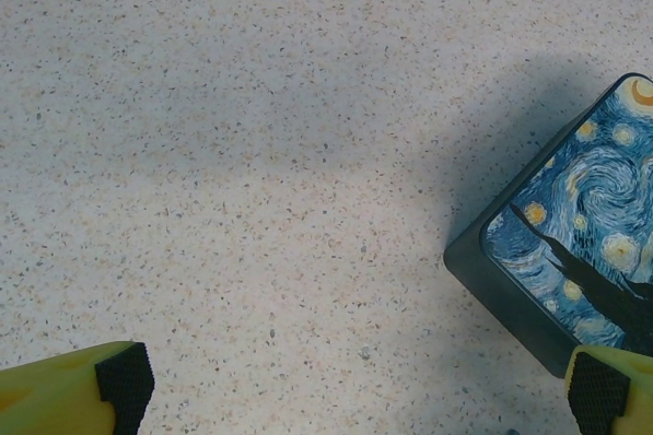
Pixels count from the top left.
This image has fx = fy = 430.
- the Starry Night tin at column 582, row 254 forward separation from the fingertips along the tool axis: 14.0 cm
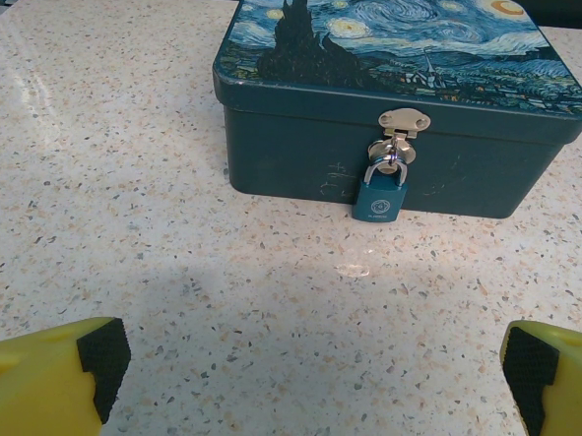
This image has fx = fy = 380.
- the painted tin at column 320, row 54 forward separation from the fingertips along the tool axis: 12.7 cm
